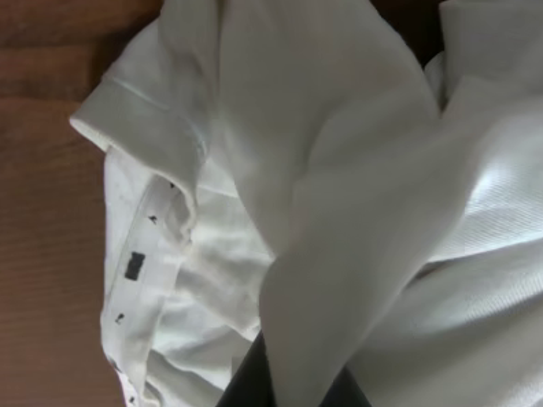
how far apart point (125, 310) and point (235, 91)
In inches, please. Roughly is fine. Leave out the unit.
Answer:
4
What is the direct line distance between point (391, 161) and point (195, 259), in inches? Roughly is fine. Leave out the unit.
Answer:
3
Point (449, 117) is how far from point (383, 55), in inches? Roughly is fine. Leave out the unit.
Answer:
1
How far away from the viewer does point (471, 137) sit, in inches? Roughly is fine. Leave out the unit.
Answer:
4
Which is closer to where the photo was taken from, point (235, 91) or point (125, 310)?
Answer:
point (235, 91)
